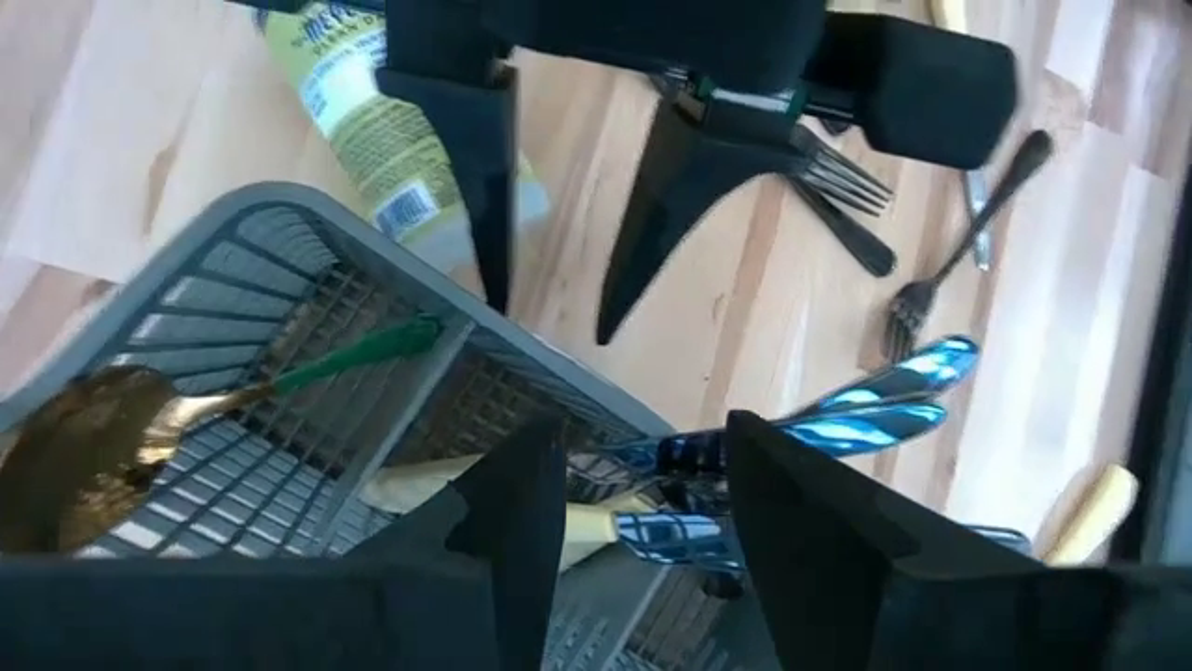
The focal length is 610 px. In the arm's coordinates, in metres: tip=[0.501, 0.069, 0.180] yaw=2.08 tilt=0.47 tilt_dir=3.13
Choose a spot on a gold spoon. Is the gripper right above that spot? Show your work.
Gold spoon: pixel (112, 420)
Spot straight below the gripper: (521, 388)
Offset right in the picture: about -0.103 m
Offset up in the picture: about 0.002 m
Picture right, in the arm's axes = (cos(yaw), sin(yaw)) = (cos(2.08), sin(2.08)) = (-0.487, 0.873)
Picture up, in the arm's axes = (-sin(yaw), cos(yaw)) = (-0.873, -0.487)
Move = offset right * picture right + offset up * picture up = -0.103 * (-0.487, 0.873) + 0.002 * (-0.873, -0.487) = (0.048, -0.091) m
New position = tip + move = (0.501, 0.069) + (0.048, -0.091) = (0.549, -0.022) m
Distance to move = sqrt(0.048^2 + (-0.091)^2) = 0.103 m
Lined up (within 0.02 m)? 0.103 >= 0.02, so no
